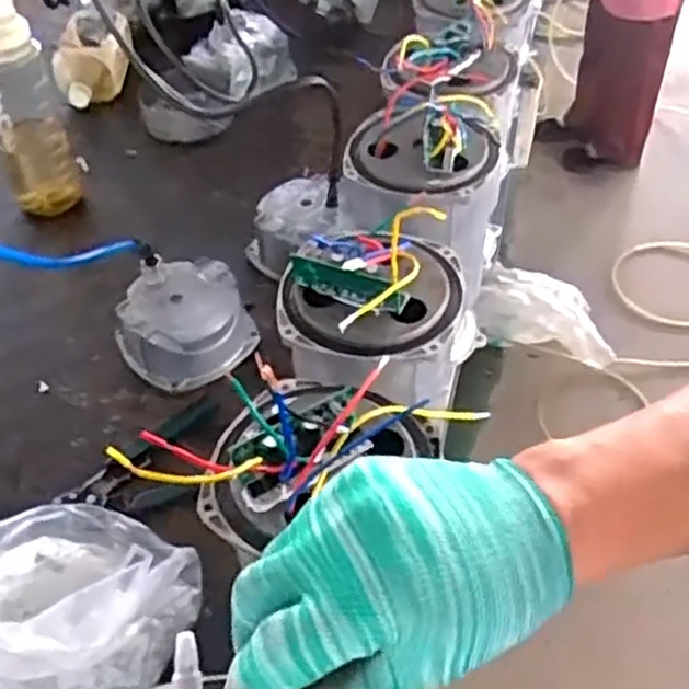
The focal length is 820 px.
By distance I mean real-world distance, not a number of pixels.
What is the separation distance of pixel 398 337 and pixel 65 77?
90.2cm

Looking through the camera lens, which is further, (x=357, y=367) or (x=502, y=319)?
(x=502, y=319)

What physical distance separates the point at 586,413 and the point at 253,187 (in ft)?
3.54

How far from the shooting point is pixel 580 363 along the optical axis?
1.92 metres

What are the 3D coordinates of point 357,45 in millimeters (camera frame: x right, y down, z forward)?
(23, -519, 1432)

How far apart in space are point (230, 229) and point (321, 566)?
80.7 cm

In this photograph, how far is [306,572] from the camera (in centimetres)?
29.2

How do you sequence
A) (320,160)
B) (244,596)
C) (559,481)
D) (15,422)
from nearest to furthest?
(244,596) < (559,481) < (15,422) < (320,160)

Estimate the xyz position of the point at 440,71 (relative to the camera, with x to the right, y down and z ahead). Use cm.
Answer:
(9.3, -26.3, 79.3)

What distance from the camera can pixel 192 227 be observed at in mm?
1057

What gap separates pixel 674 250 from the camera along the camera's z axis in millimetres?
2200

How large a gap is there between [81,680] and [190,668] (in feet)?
0.93

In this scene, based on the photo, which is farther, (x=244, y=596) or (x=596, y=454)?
(x=596, y=454)

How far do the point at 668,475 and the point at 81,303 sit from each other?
0.71m

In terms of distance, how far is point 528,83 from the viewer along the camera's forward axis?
5.073ft

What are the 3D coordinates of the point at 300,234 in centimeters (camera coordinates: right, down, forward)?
(-4.7, -11.8, 89.0)

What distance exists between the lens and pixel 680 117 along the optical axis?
8.618 feet

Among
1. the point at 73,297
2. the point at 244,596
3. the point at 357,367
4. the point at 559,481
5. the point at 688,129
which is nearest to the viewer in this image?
the point at 244,596

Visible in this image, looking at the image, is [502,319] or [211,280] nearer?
[211,280]

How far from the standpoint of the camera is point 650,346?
200.1cm

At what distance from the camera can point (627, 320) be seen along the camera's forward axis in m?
2.01

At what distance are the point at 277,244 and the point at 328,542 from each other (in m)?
0.65

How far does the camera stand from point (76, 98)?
1.20 meters
